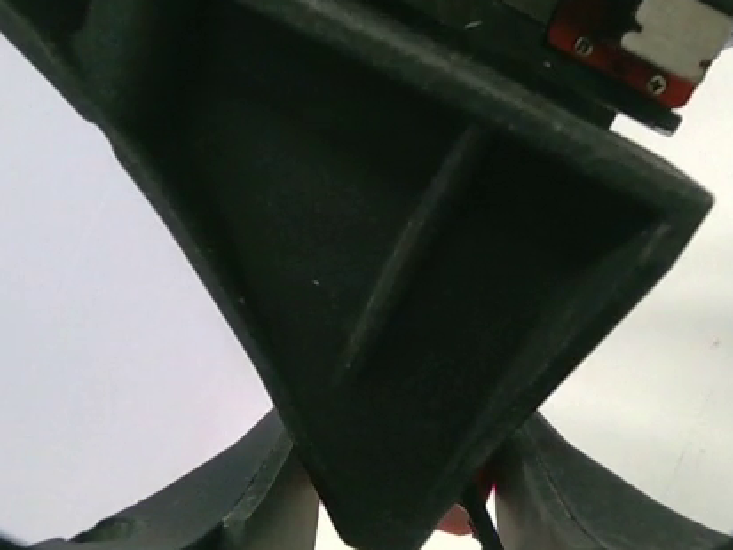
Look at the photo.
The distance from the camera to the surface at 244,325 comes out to 3.7 inches.
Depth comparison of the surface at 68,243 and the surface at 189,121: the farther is the surface at 68,243.
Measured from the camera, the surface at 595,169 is 2.8 inches away.
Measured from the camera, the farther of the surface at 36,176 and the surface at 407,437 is the surface at 36,176.
